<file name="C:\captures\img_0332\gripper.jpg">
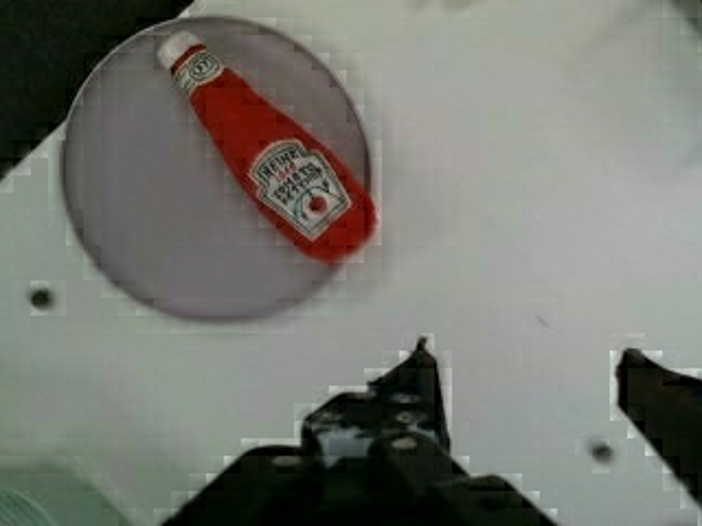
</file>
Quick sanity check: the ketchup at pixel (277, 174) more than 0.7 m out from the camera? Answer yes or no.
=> No.
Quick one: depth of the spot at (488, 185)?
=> 0.539 m.
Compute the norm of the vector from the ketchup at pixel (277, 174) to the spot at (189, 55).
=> 0.110 m.
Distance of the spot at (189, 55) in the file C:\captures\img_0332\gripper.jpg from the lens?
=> 0.501 m.
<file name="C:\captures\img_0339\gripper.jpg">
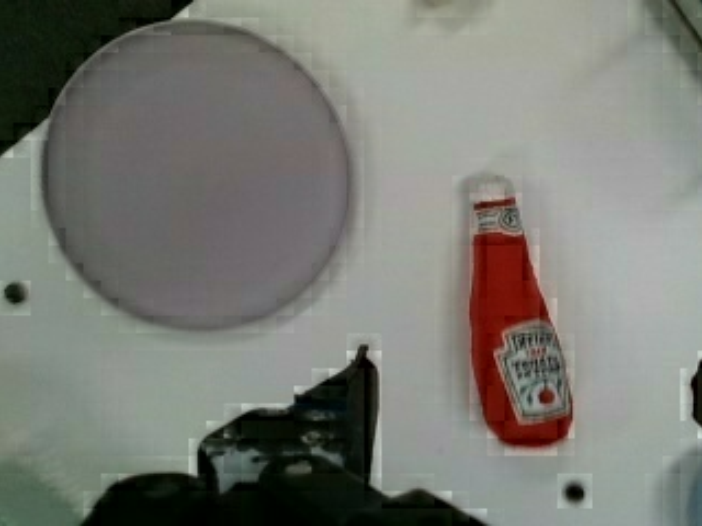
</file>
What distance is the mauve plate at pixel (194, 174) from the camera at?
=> 0.522 m.
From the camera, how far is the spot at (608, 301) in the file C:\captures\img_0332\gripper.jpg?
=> 0.541 m.
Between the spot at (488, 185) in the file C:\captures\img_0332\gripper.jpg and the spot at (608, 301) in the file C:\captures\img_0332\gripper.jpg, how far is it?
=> 0.138 m.
